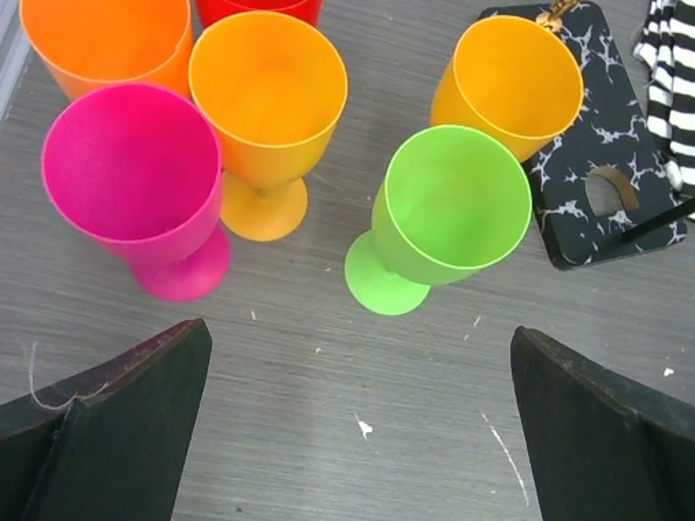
### Compare point (x=658, y=404) with point (x=645, y=149): which one is closer to the camera?
Options: point (x=645, y=149) | point (x=658, y=404)
point (x=658, y=404)

### How far does point (x=227, y=302) lie from the point of view of this shot?
Options: 41.5 cm | 78.4 cm
41.5 cm

### What's the distance to point (x=642, y=506) from the camera position?
Options: 2.1 cm | 7.7 cm | 4.0 cm | 14.8 cm
7.7 cm

### Where along the depth axis is point (x=241, y=29), counting from the camera?
Options: 50.9 cm | 30.0 cm
30.0 cm

### Estimate the camera's range to point (x=252, y=358).
Options: 40.7 cm | 58.3 cm
40.7 cm

